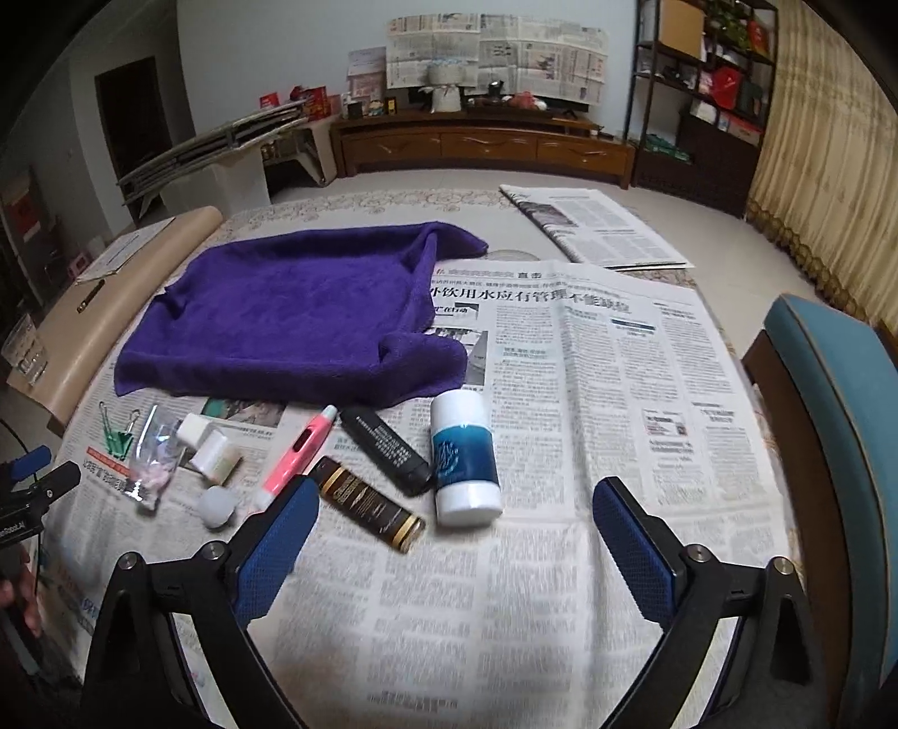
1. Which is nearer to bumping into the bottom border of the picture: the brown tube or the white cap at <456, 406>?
The brown tube
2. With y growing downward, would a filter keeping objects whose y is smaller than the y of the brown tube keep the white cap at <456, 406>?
Yes
